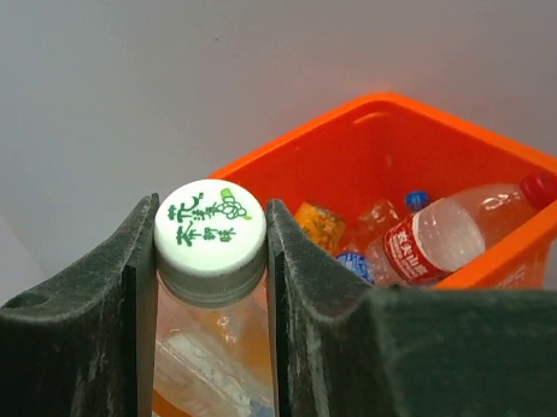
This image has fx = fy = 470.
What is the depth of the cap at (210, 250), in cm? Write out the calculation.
Actual size ~ 3.4 cm
Endpoints: (210, 180), (210, 307)
Size in the image = 307 - 180 = 127 px
Depth = focal length * actual size / size in the image = 470 * 3.4 / 127 = 12.6 cm
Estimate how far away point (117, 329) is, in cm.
8.4
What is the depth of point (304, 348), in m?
0.072
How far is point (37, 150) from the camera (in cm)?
84.7
